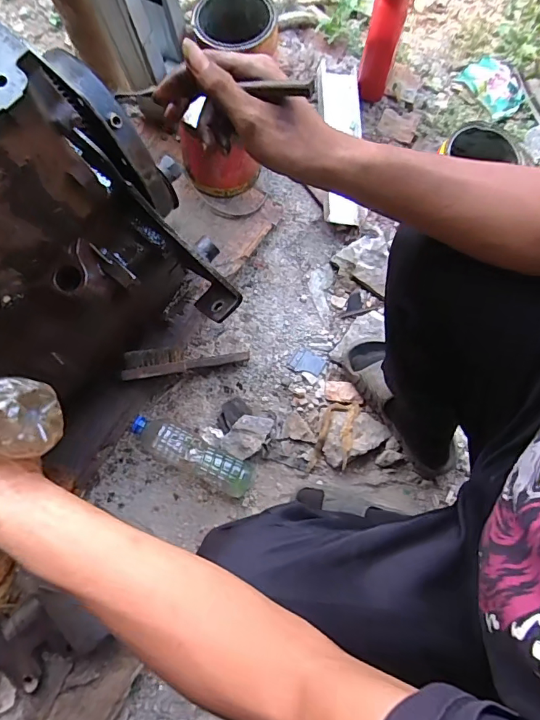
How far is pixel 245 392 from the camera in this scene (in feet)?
2.753

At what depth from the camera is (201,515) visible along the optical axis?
783mm

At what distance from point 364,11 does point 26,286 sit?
877 millimetres

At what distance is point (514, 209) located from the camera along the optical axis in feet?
1.161

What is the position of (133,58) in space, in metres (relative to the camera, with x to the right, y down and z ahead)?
(-0.222, -0.489, 0.731)

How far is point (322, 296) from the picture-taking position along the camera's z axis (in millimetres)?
876

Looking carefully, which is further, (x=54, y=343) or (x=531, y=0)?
(x=531, y=0)

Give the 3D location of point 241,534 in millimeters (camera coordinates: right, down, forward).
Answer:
(-28, 172, 444)

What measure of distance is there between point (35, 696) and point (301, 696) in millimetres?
615

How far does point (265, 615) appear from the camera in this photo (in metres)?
0.328

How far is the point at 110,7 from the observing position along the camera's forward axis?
65.3cm

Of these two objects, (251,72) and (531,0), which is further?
(531,0)

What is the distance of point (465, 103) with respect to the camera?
2.928 feet

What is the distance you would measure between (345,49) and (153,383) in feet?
2.480

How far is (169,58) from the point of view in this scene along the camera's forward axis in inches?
31.09

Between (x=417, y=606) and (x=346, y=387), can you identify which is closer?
(x=417, y=606)

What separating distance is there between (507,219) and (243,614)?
0.360 metres

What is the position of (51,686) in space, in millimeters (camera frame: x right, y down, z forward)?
(-326, 487, 672)

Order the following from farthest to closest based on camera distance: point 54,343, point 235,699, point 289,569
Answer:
point 54,343 → point 289,569 → point 235,699

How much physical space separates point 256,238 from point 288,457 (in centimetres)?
41.1

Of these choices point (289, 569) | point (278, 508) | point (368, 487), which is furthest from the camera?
point (368, 487)

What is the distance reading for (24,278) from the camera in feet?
1.713

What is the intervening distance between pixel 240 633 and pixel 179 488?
1.658 feet
